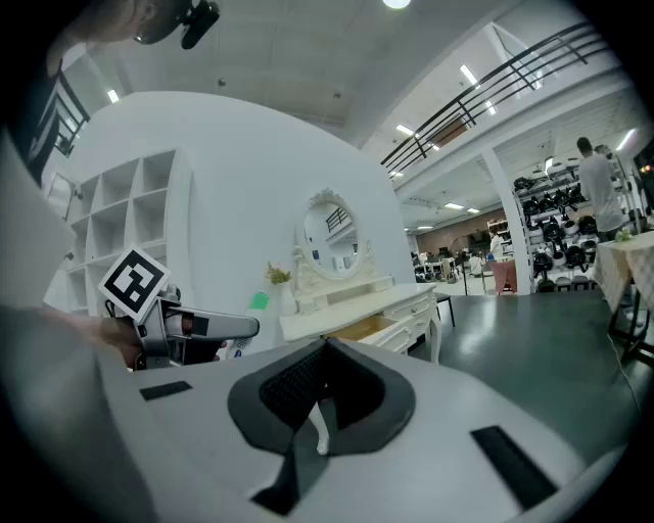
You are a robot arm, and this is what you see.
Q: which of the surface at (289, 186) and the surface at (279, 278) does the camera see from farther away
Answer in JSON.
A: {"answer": "surface at (289, 186)"}
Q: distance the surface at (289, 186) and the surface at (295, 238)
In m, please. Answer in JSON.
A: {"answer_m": 0.409}
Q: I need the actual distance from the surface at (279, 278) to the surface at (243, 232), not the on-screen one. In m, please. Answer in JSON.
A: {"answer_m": 0.390}
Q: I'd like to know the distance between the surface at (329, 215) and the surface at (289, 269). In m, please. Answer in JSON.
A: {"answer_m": 0.523}
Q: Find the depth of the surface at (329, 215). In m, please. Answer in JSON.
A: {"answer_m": 1.177}
